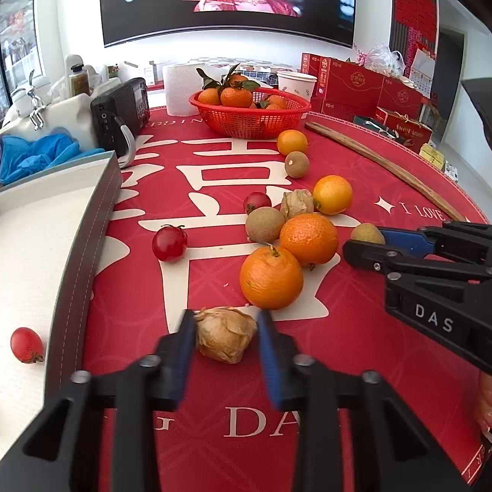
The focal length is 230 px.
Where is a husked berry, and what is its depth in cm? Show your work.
Location: (226, 334)
Edge pixels: (225, 306), (225, 363)
Span in the image = 363 - 306 = 57 px
True span ~ 2.7 cm
Depth = focal length * true span / span in the image = 230 * 2.7 / 57 = 10.9 cm
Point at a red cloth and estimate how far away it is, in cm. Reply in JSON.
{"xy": [140, 303], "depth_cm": 13.6}
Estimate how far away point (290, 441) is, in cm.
8.7
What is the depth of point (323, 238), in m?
0.127
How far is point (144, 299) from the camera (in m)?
0.138
